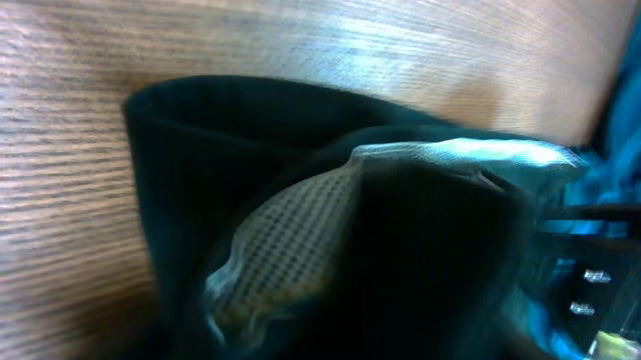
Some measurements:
Would moving the gripper 40 mm in its pointing direction leave it still before the black cloth at (x=234, y=135)? (Y/N) -> N.
In this wrist-cam shot, is the black cloth at (x=234, y=135) on the left or the right side of the fingers? -> Left.
